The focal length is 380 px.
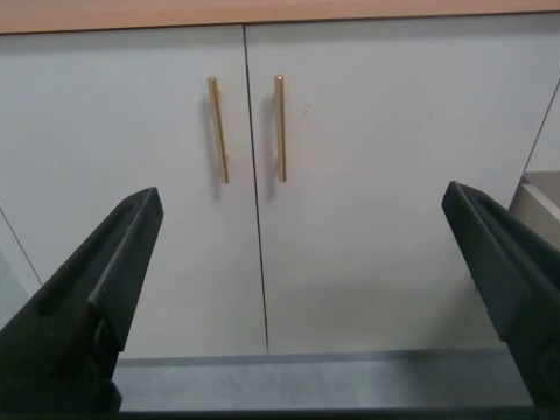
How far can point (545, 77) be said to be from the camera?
48.9 centimetres

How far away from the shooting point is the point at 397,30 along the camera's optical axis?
0.450 meters

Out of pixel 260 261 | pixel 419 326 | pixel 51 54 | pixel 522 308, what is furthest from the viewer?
pixel 419 326

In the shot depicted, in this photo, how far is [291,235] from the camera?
2.080ft

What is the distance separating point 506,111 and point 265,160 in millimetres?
337

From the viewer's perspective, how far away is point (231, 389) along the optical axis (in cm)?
86.9

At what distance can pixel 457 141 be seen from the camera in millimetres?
541

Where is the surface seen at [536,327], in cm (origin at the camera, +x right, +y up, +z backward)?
(5.5, -2.5, -8.1)

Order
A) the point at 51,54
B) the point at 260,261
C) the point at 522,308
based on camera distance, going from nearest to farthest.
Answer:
the point at 522,308 → the point at 51,54 → the point at 260,261

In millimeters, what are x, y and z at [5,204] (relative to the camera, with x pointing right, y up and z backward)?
(-429, 8, -585)

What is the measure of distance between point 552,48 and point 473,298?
1.512ft

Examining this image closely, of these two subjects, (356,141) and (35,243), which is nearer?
(356,141)

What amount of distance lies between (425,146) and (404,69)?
120 mm

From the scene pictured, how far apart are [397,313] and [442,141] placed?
375 millimetres

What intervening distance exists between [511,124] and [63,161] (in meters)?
0.637

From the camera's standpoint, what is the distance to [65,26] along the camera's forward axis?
0.432 meters

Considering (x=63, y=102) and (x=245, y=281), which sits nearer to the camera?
(x=63, y=102)

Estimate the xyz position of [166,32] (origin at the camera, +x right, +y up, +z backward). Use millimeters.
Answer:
(-133, 208, -444)

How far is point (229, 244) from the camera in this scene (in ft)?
2.108

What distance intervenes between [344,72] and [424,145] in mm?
161

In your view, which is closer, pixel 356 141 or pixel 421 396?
pixel 356 141

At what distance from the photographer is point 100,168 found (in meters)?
0.551

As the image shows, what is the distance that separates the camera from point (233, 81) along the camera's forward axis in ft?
1.578
